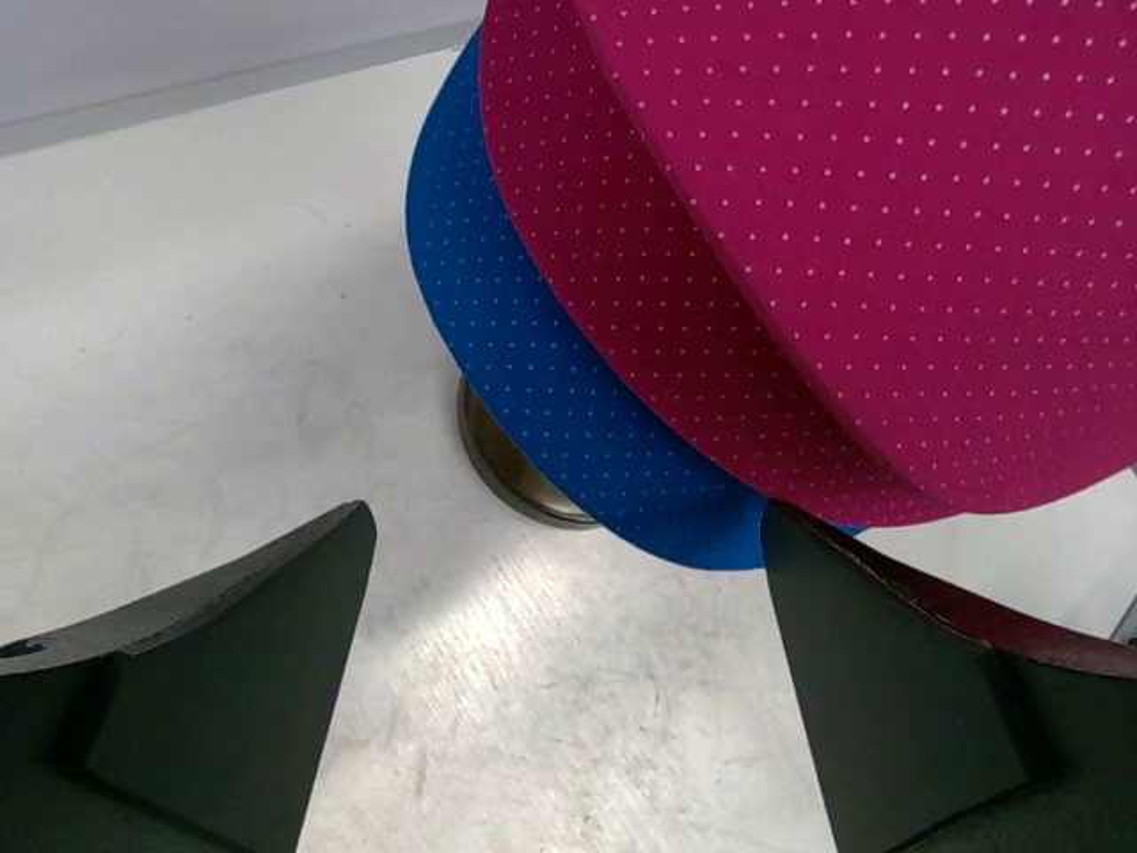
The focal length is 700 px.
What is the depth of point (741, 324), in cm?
11.8
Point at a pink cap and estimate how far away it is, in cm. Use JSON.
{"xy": [622, 253], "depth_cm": 12.2}
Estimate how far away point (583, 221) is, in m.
0.124
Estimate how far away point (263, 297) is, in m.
0.419
